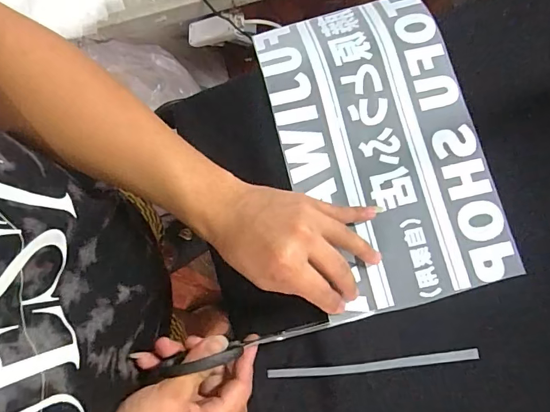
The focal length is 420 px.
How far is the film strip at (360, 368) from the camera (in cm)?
36.8
